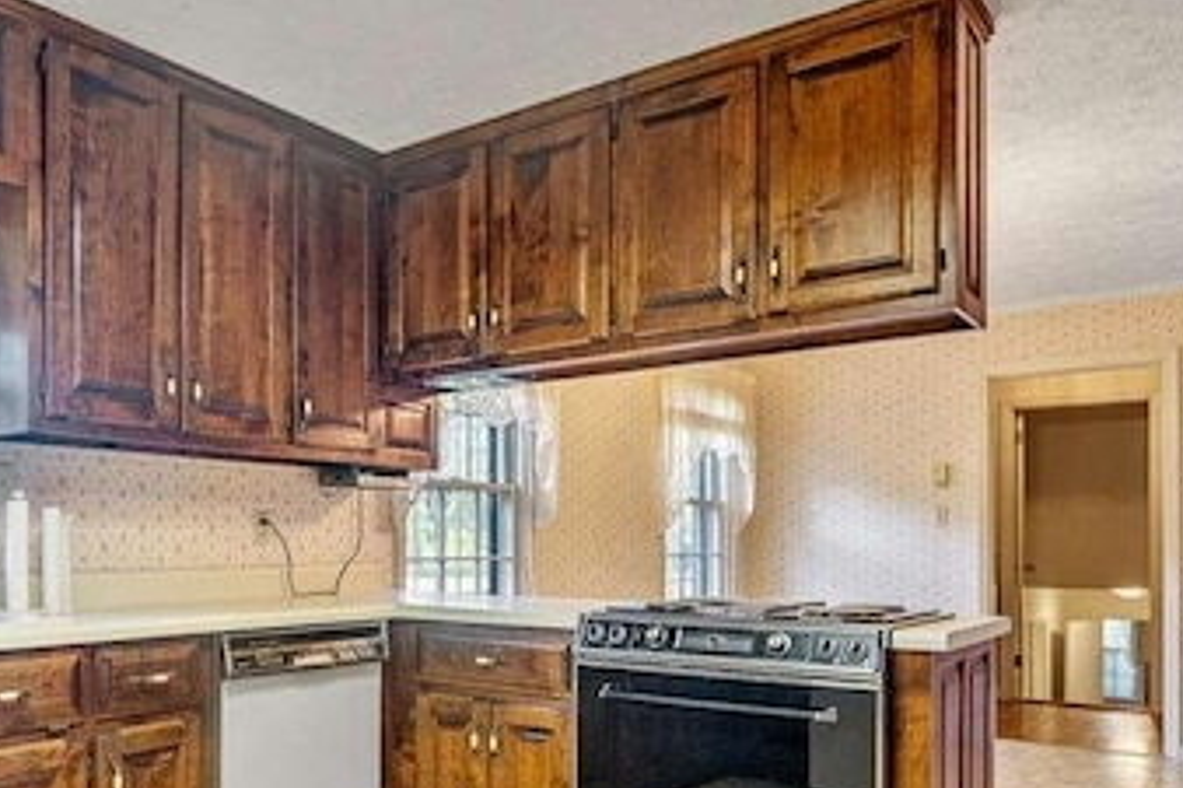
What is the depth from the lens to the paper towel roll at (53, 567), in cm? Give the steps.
Edges: (54, 506), (56, 614)
Real span across the line of sight ≈ 28.7 cm
Apparent span = √((56 − 54)² + (614 − 506)²) = 108 px
Focal length ≈ 1060 px
Distance = focal length × real span / apparent span = 1060 × 28.7 / 108 = 281.7 cm
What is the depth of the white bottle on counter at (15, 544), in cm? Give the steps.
Edges: (16, 490), (17, 614)
Real span across the line of sight ≈ 32.4 cm
Apparent span = √((17 − 16)² + (614 − 490)²) = 124 px
Distance = focal length × real span / apparent span = 1060 × 32.4 / 124 = 277.0 cm
